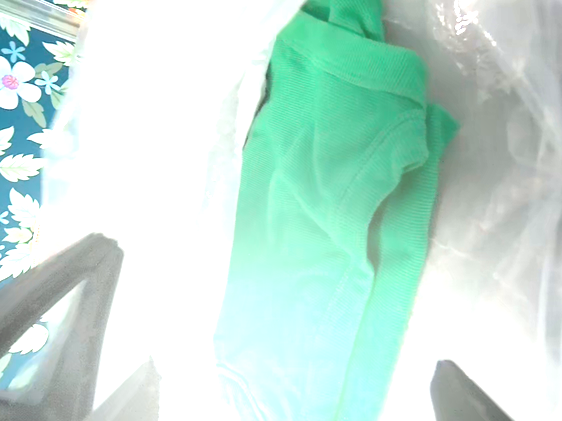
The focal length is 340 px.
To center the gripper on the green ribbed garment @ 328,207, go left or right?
Right.
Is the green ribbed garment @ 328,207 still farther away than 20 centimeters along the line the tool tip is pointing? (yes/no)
No.
